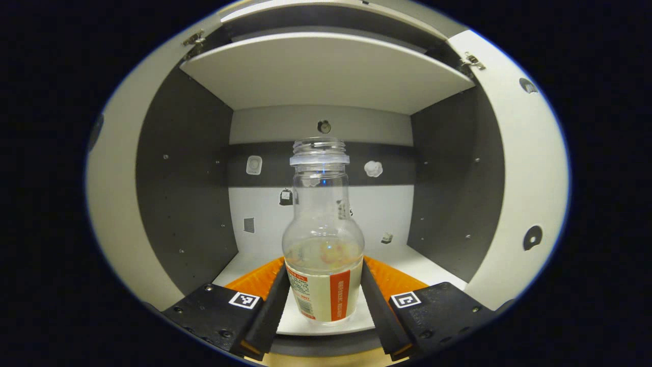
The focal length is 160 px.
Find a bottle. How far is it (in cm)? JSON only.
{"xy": [322, 236], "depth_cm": 9.5}
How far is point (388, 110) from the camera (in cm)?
36.8
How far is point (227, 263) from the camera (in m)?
0.298
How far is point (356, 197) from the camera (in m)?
0.382
